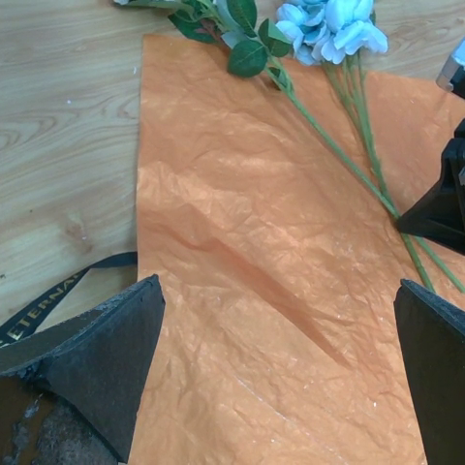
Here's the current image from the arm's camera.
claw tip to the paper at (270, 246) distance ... 215 mm
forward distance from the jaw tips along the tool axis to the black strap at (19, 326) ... 49 mm
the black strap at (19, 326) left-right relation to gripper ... Left
